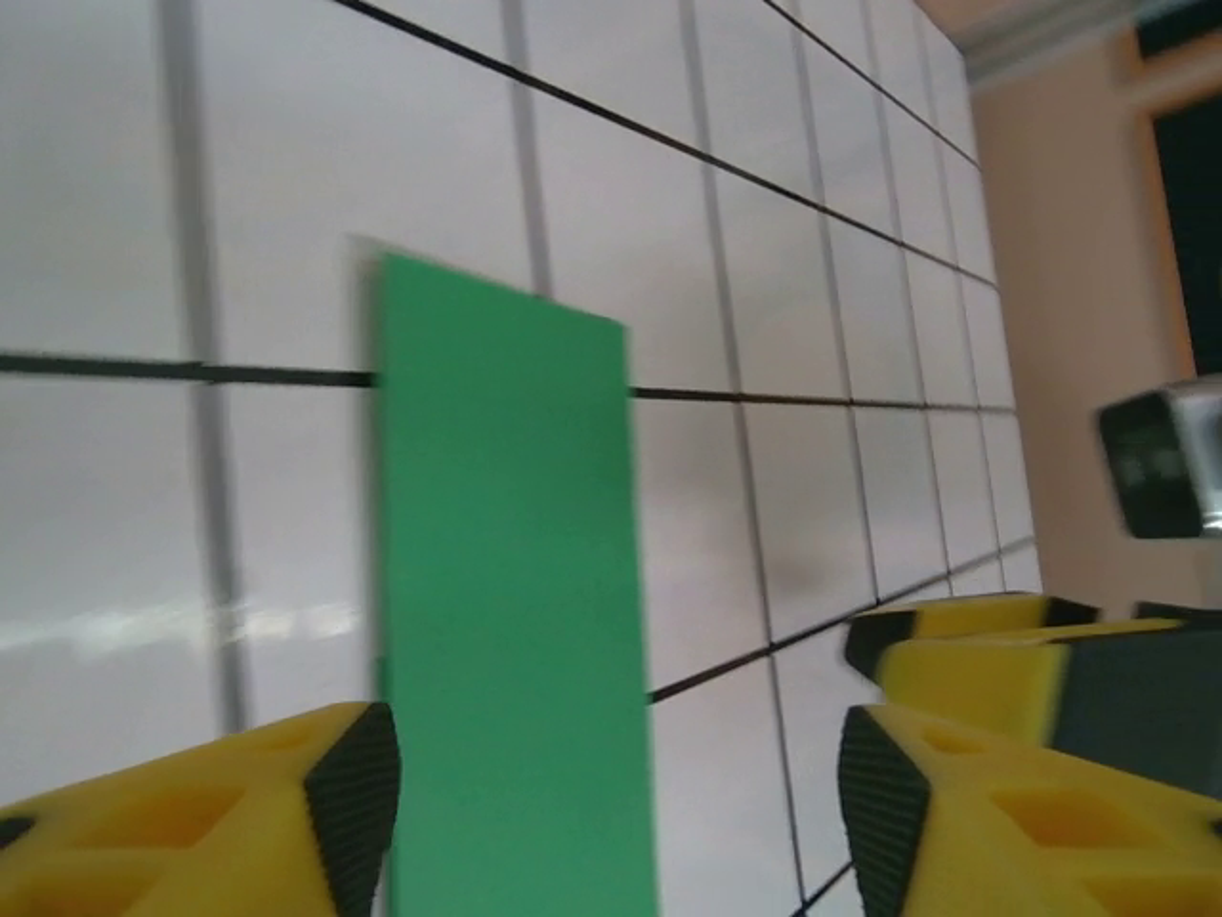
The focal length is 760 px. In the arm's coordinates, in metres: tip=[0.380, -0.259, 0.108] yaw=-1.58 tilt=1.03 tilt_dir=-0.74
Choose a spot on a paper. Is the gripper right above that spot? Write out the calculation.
Paper: pixel (506, 593)
Where the gripper would land: (273, 697)
Gap right in the image ≈ 0.061 m
Gap up in the image ≈ 0.025 m
Image right, in the arm's axes = (cos(yaw), sin(yaw)) = (cos(-1.58), sin(-1.58)) = (-0.009, -1.000)
Image up, in the arm's axes = (-sin(yaw), cos(yaw)) = (1.000, -0.009)
Move = gap right × image right + gap up × image up = 0.061 × (-0.009, -1.000) + 0.025 × (1.000, -0.009) = (0.024, -0.061) m
Goal = tip + move = (0.380, -0.259) + (0.024, -0.061) = (0.404, -0.320) m
Length of the move = √(0.024² + (-0.061)²) = 0.066 m
Lined up (within 0.02 m)? 0.066 ≥ 0.02, so no
